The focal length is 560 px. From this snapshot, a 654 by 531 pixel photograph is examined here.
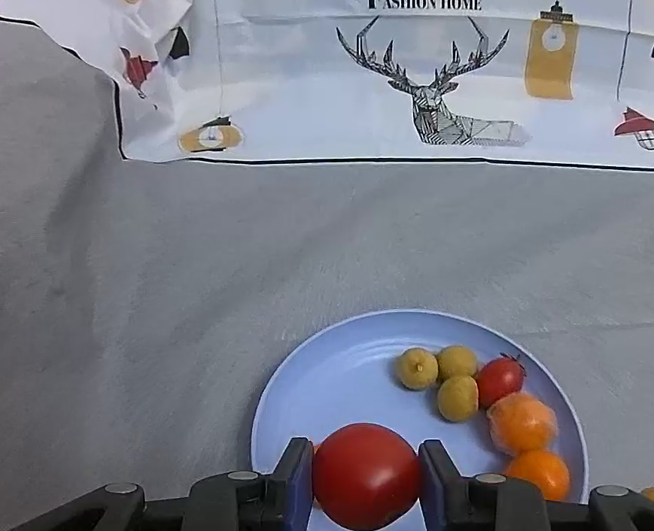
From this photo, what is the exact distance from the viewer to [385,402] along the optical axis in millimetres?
336

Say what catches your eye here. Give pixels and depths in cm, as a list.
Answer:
- small tomato [499,379]: 32.6 cm
- printed cloth [461,77]: 60.7 cm
- blue plate [326,370]: 34.6 cm
- big red tomato [367,477]: 12.4 cm

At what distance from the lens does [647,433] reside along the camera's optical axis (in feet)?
1.050

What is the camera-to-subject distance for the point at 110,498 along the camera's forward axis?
8.9 centimetres

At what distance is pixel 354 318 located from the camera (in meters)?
0.356

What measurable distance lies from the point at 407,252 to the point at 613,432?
207mm

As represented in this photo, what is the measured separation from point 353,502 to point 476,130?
1.652 ft

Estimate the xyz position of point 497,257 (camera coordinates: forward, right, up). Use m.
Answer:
(0.435, 0.136, 0.008)

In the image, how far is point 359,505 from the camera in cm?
12.3

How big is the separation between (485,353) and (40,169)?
0.314 meters

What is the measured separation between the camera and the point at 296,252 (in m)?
0.432

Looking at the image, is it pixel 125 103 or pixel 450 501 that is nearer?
pixel 450 501

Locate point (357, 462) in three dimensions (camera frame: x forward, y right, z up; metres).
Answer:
(0.127, 0.007, -0.047)

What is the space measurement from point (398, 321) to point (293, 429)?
0.330ft

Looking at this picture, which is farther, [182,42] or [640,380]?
[182,42]

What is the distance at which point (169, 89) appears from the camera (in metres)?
0.572

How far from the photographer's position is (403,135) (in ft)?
1.815

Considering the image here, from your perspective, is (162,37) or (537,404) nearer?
(537,404)
